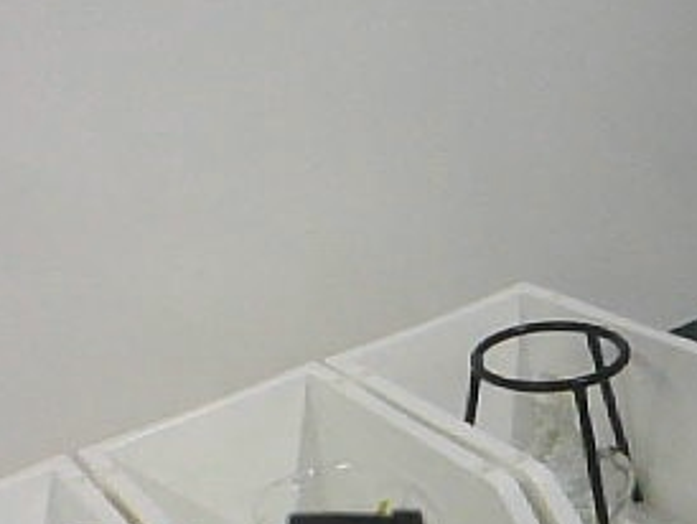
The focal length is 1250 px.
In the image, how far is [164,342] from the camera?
0.758m

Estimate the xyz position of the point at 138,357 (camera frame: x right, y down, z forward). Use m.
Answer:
(-0.126, 0.058, 0.751)

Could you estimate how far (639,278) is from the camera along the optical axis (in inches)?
37.56

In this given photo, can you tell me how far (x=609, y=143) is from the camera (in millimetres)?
908

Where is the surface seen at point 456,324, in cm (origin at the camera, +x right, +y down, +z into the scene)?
(6.6, 3.9, 78.7)

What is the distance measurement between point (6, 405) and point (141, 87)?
19.9 centimetres

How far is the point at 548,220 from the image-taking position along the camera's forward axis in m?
0.895

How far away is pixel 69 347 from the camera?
2.382 feet

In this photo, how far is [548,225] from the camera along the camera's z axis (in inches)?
35.30

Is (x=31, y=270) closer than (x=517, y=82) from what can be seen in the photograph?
Yes

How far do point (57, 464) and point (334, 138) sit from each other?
26.5 cm

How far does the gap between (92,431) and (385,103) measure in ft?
0.897

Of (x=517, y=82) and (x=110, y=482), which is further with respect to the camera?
(x=517, y=82)

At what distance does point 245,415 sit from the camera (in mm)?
722

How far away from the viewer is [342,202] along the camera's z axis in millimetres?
802

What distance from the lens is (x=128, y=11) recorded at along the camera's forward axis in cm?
69.9

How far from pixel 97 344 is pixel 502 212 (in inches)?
11.74

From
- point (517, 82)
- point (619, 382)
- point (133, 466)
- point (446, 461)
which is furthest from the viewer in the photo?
point (517, 82)

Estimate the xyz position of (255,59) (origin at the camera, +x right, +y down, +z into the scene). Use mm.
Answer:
(-55, -119, 748)

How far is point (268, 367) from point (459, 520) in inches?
8.79

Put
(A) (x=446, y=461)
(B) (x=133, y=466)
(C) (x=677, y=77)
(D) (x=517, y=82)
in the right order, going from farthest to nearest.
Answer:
(C) (x=677, y=77) > (D) (x=517, y=82) > (B) (x=133, y=466) > (A) (x=446, y=461)

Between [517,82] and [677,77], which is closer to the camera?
[517,82]

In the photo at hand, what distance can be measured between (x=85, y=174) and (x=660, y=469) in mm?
365
